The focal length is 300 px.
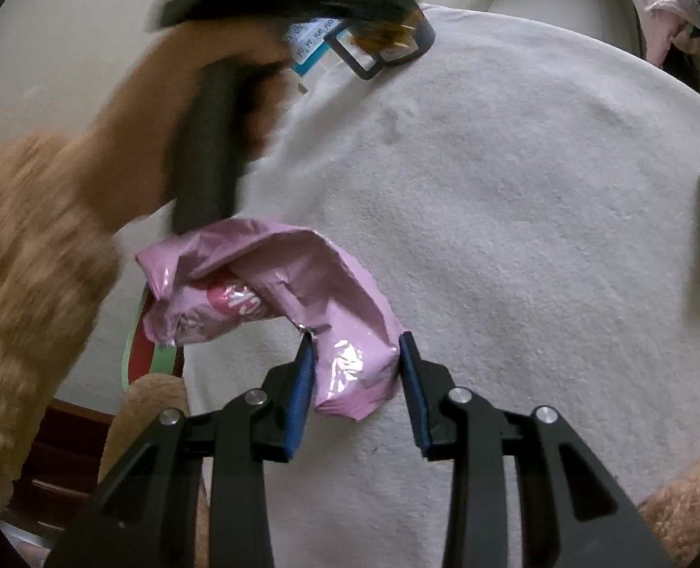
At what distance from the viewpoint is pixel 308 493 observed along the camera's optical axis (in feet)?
0.508

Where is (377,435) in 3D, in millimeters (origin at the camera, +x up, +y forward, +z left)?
(-83, 146, -14)

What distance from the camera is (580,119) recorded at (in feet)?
0.392

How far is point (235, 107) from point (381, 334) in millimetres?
108

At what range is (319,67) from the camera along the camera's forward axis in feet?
1.948

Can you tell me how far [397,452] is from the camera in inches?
5.31

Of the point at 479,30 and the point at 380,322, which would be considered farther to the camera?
the point at 479,30

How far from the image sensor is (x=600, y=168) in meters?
0.108

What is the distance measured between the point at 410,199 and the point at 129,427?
327 millimetres

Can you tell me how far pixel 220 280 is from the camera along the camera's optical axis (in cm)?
11.6

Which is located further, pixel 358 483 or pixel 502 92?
pixel 502 92

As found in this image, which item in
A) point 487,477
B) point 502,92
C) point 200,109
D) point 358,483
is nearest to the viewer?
point 487,477

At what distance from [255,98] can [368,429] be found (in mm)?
173

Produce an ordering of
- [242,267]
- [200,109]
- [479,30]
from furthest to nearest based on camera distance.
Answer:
[479,30] > [242,267] > [200,109]

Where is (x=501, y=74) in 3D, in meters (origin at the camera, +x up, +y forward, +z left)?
(0.166, 0.167, -0.121)

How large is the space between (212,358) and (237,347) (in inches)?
1.82

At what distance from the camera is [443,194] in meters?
0.170

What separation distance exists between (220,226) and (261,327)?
139mm

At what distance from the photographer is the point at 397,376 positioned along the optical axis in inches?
4.42

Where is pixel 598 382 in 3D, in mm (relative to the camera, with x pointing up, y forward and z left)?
(-45, 87, -106)

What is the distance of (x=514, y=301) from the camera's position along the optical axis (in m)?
0.125

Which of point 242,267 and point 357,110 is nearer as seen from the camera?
point 242,267

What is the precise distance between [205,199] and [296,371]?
75 millimetres
